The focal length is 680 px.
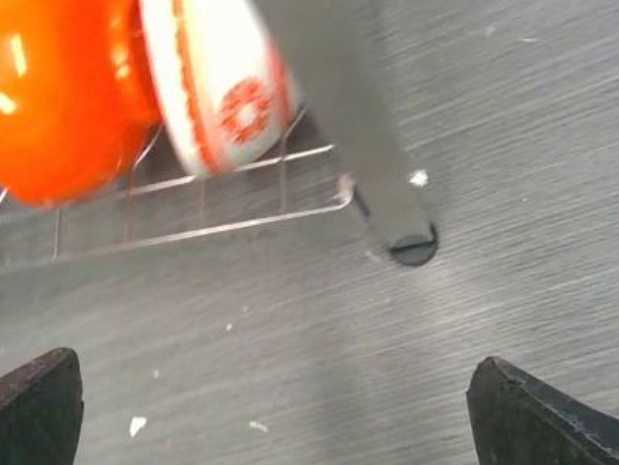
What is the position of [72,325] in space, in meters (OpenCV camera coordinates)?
(-0.127, 0.050, 0.354)

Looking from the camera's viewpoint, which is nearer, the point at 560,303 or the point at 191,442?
the point at 560,303

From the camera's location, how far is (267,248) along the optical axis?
0.33 metres

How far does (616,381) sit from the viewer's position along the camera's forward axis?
0.881ft

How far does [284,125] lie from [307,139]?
75 mm

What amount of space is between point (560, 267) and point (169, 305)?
186 millimetres

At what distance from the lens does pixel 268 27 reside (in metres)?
0.16

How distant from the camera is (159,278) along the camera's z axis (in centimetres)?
34.6

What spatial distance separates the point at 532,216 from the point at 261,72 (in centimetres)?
13.9

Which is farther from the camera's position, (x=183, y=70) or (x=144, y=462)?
(x=144, y=462)

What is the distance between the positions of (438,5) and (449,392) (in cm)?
18.9

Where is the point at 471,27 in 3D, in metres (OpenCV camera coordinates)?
(0.078, -0.098, 0.336)

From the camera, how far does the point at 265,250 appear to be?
33.3 centimetres

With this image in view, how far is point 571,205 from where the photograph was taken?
29.6 cm

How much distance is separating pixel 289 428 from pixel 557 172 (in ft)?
0.54

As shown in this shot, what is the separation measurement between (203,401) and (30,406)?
0.687ft

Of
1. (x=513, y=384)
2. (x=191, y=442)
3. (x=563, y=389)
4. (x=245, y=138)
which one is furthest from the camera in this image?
(x=191, y=442)

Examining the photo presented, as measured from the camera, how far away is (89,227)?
36.9 cm

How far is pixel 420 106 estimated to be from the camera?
0.33m

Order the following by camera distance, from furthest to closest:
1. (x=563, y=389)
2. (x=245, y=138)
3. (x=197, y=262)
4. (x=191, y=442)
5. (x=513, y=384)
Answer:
1. (x=197, y=262)
2. (x=191, y=442)
3. (x=563, y=389)
4. (x=245, y=138)
5. (x=513, y=384)

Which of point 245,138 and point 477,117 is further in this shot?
point 477,117

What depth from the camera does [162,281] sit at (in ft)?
1.13

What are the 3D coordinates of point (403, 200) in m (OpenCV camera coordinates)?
(0.035, -0.011, 0.254)
